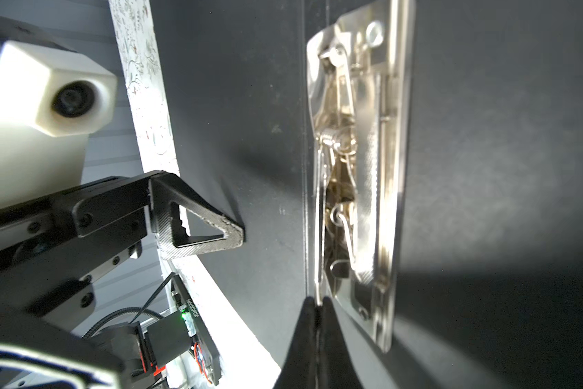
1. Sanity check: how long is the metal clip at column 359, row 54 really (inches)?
approximately 4.2 inches
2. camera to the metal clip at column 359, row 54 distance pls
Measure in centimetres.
approximately 7.2 centimetres
